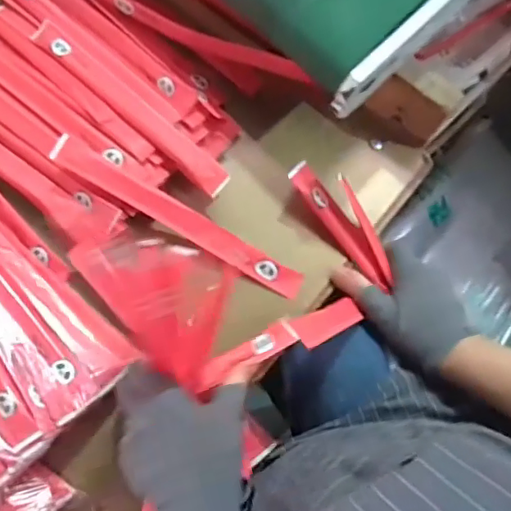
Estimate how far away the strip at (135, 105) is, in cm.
49.2
